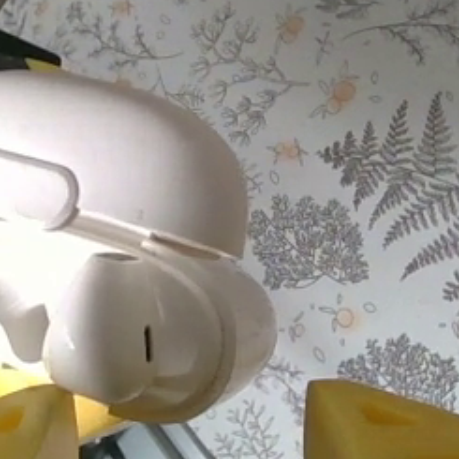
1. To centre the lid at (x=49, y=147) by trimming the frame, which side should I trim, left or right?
Right
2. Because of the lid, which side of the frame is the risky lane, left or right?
Left
